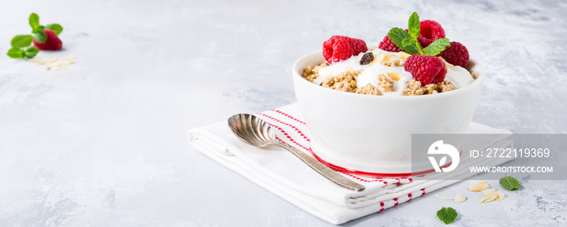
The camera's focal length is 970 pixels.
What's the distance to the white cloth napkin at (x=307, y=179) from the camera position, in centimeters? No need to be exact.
64 cm.
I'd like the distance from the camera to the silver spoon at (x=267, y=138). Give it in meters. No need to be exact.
0.70 m.
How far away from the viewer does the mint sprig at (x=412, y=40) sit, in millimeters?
664 mm.
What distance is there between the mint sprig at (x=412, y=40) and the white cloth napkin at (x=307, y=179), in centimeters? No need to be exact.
12 cm.
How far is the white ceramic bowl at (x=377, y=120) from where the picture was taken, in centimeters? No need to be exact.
63 cm.
